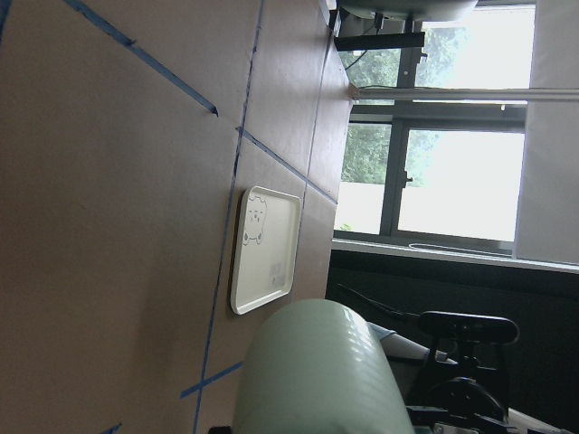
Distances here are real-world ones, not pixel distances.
**Question:** I want to know how far the spot at pixel [42, 284] is from the spot at pixel [171, 117]. A rough figure will do. Write numbers in words.
**Answer:** Two hundred thirty-four millimetres.

**Question:** depth from camera for the spot at pixel [216, 189]
A rough figure will do. Write numbers in words.
**Answer:** Six hundred eleven millimetres.

**Question:** Could you estimate how far the spot at pixel [316, 300] is from the camera? A rough figure will do. Write numbers in words.
**Answer:** One hundred seventy-six millimetres.

**Question:** Which lies at a shorter distance from the camera: the spot at pixel [42, 284] or the spot at pixel [139, 69]?
**Answer:** The spot at pixel [42, 284].

**Question:** Can you tell me whether the spot at pixel [86, 382] or the spot at pixel [375, 359] is closer to the camera?
**Answer:** The spot at pixel [375, 359].

**Question:** Say the depth of the spot at pixel [171, 117]. A rough figure will do. Write numbers in words.
**Answer:** Four hundred eighty-nine millimetres.

